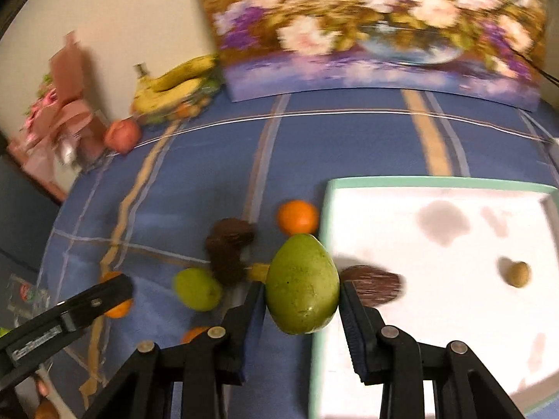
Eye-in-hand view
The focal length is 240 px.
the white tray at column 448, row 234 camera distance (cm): 19.5
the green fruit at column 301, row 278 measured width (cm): 3.5
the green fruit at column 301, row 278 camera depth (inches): 4.2
